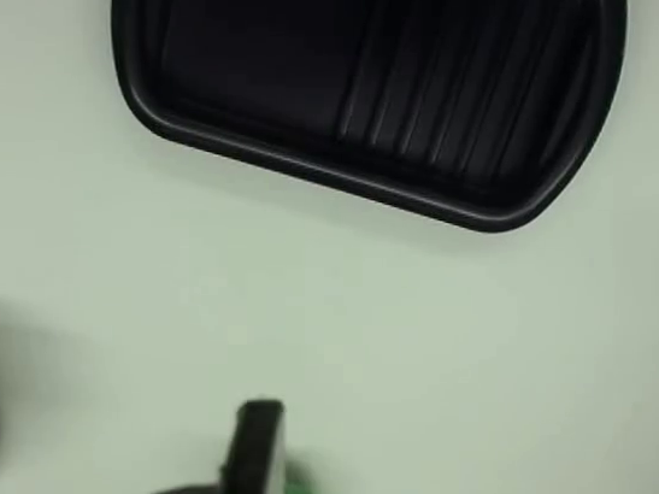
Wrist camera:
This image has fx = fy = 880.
<question>Need depth of the spot at [619, 364] from the camera. Answer in cm. No need to be exact. Return JSON.</question>
<answer>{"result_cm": 53}</answer>
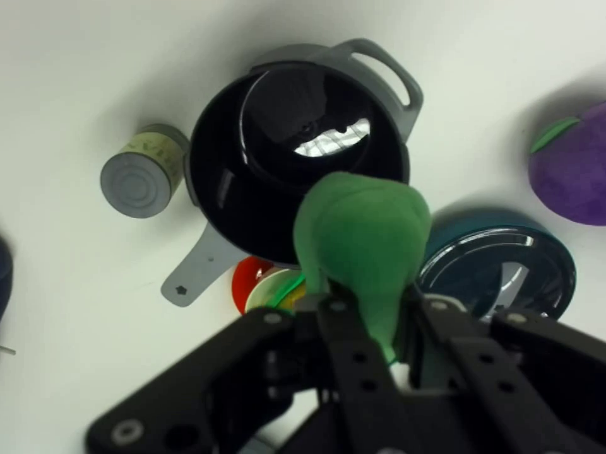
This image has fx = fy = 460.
<question>Need depth of the spot at [105, 417] from the camera. Answer in cm. No need to be exact. Return JSON.</question>
<answer>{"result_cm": 9}</answer>
